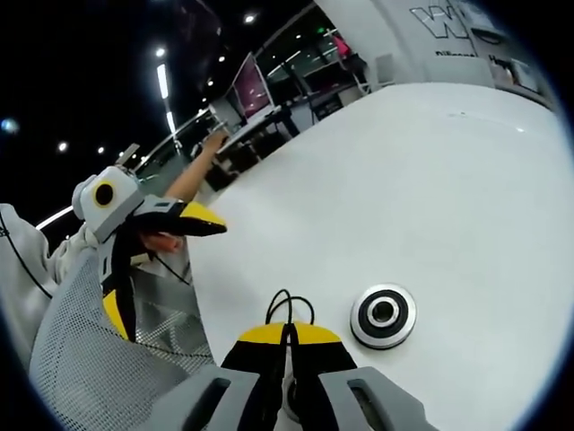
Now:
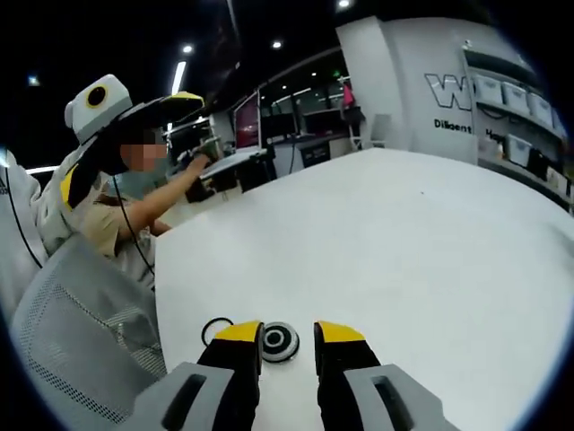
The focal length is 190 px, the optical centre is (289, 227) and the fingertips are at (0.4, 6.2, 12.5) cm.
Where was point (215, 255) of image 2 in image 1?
[256, 224]
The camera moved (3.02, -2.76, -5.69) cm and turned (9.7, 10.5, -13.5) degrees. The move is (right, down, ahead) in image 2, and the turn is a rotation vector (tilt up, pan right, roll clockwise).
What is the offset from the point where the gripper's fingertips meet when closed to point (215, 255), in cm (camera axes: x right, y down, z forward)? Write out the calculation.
In image 1: (256, 224)
Lens distortion: too large to triangulate
Depth ≈ 33.3 cm
Right of the camera ≈ -13.7 cm
Down from the camera ≈ 5.2 cm
Offset = (right, down, depth) - fingertips = (-13.7, 5.2, 33.3) - (0.4, 6.2, 12.5) = (-14.1, -1.0, 20.8) cm
Between the fingers? no
